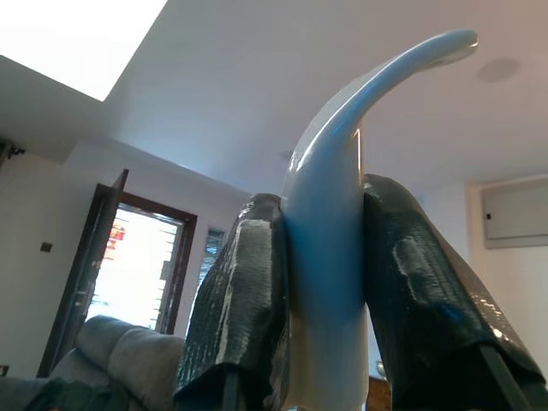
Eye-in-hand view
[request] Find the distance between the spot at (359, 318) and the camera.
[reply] Roughly 82 millimetres.
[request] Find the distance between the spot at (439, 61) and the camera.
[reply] Roughly 77 millimetres.
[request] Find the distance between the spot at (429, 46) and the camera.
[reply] Roughly 77 millimetres.
